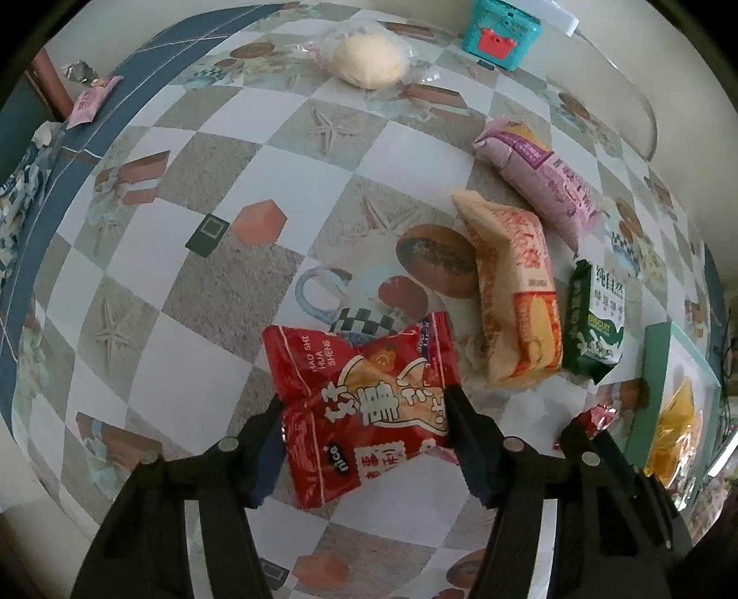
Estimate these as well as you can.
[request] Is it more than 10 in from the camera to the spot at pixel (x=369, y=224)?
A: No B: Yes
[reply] A
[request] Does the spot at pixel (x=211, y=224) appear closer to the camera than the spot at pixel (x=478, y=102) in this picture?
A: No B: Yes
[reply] B
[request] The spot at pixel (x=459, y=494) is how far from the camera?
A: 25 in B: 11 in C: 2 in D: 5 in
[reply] D
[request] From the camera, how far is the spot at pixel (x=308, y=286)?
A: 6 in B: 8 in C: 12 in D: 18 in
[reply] A
